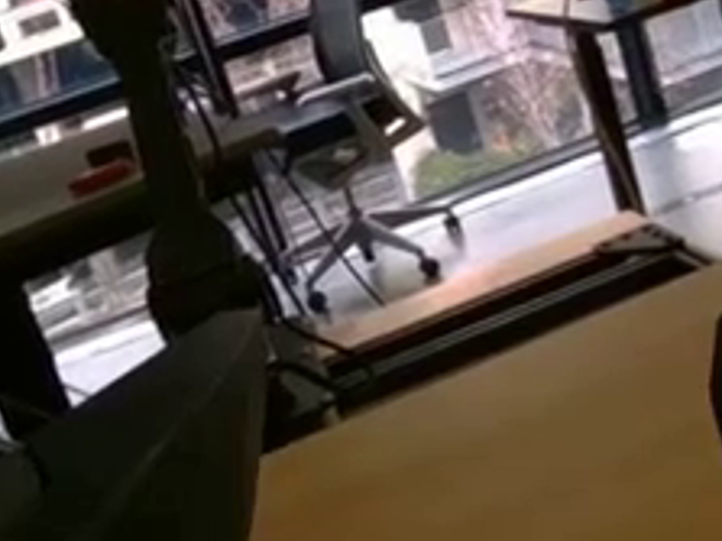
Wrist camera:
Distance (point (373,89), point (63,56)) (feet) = 3.6
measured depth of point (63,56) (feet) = 11.9
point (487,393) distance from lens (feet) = 1.5
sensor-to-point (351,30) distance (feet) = 11.5
